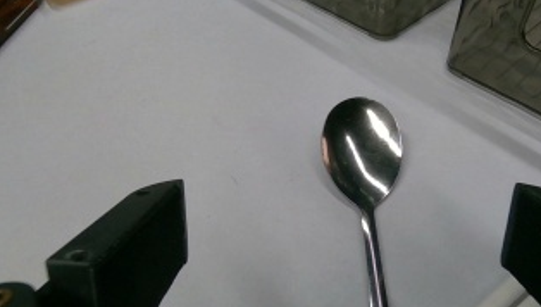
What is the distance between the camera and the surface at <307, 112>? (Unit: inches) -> approx. 7.7 inches
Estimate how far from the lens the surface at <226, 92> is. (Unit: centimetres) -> approx. 21.4 centimetres
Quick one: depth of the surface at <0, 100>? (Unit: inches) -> approx. 9.3 inches
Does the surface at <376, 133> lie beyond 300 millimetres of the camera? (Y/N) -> N
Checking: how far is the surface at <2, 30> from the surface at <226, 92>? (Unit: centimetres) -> approx. 17.9 centimetres
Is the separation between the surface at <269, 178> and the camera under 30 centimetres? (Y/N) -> Y
